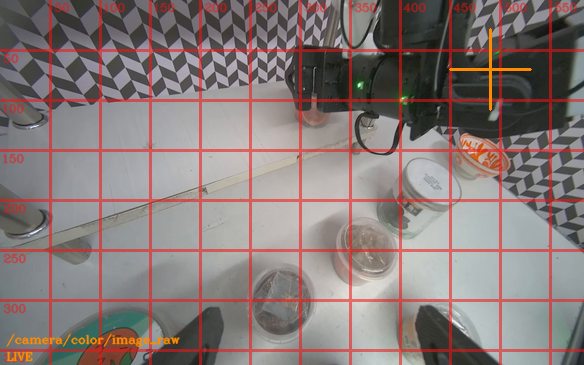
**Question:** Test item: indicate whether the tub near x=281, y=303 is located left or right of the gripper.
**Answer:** From what I can see, left.

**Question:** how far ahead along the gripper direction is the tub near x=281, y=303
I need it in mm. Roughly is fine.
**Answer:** That'd be 74 mm.

